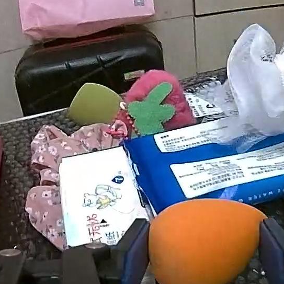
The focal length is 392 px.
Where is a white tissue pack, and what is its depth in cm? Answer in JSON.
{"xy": [100, 201], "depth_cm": 21.3}
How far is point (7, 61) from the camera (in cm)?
96.8
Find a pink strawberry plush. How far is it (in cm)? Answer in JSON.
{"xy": [155, 104], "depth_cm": 27.7}
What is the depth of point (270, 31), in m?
1.219
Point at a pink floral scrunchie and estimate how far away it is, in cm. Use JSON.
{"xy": [50, 180], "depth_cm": 23.7}
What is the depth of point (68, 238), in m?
0.194
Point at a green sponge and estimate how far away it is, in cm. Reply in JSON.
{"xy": [94, 104], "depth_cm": 30.6}
